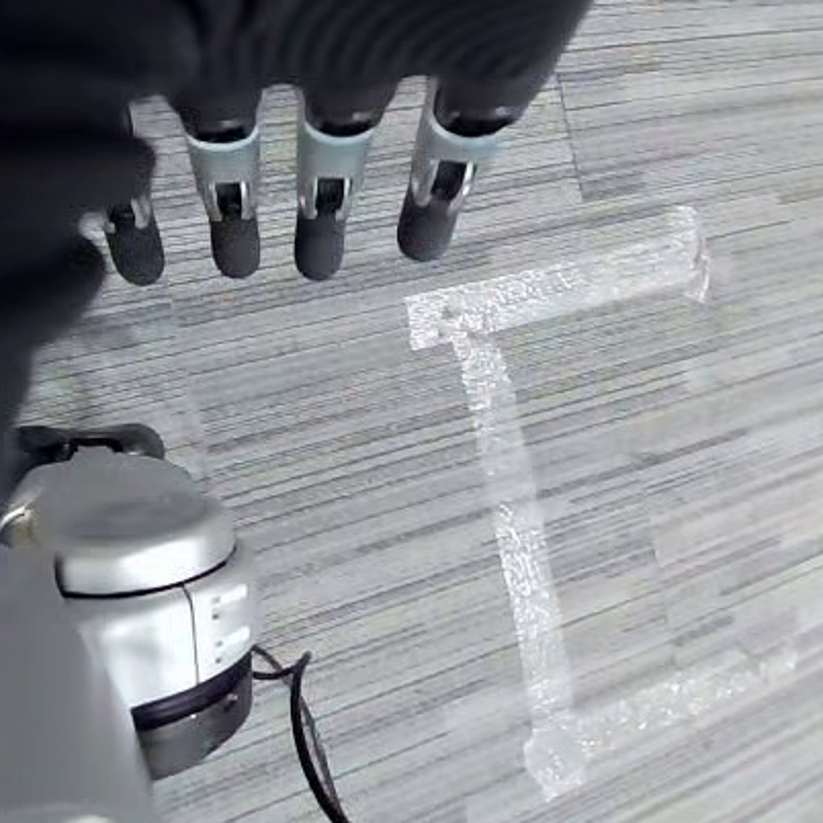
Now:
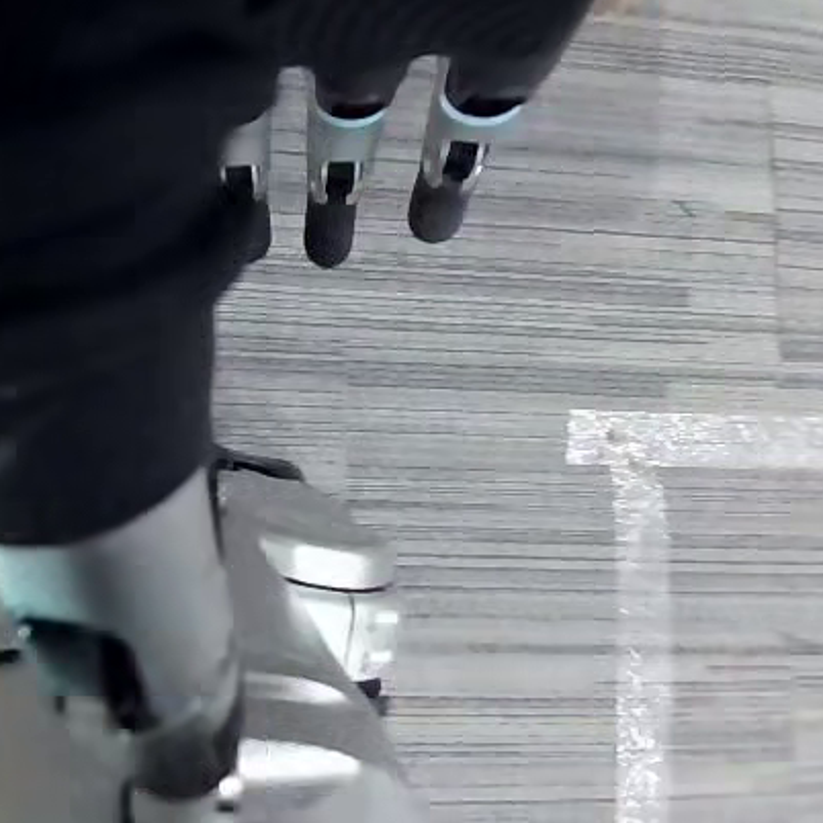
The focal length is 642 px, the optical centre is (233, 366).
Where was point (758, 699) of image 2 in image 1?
[618, 516]
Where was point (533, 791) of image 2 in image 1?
[444, 660]
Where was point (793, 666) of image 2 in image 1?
[641, 479]
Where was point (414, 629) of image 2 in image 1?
[305, 549]
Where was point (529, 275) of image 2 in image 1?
hidden
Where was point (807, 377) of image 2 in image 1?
[609, 213]
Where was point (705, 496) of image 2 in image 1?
[540, 348]
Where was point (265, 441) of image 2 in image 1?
[106, 408]
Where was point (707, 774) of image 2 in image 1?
[588, 595]
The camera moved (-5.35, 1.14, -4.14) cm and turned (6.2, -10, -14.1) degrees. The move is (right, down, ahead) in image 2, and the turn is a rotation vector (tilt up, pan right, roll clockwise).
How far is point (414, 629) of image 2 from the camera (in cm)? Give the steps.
In image 1: (305, 549)
Lens distortion: small
Without the rotation = (305, 549) rotated by (-6.2, 10, 14.1) degrees = (366, 661)
Parallax in x = 366 - 414 = -48 px
Pixels from centre = 366 - 233 = 133 px
Depth = (focal length · move right - pixels from centre · move ahead) / parallax = (642 · (-5.35) - 133 · (-4.14)) / (-48) = (-3434.7 - (-550.62)) / (-48) = -2884.08 / (-48) = 60.1 cm
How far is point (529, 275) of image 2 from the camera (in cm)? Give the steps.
In image 1: hidden, so can't triangulate
Estimated depth ≈ 63.6 cm
